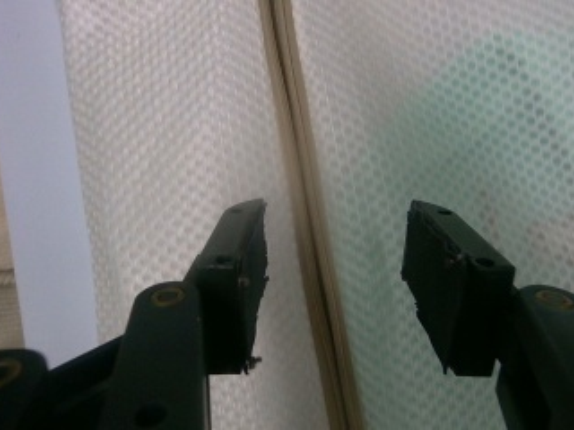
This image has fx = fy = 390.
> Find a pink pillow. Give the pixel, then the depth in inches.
pink pillow not visible
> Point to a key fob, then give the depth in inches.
can't see any key fob
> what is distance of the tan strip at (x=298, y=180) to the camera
approximately 5.8 in
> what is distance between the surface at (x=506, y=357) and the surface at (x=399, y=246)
approximately 2.8 in
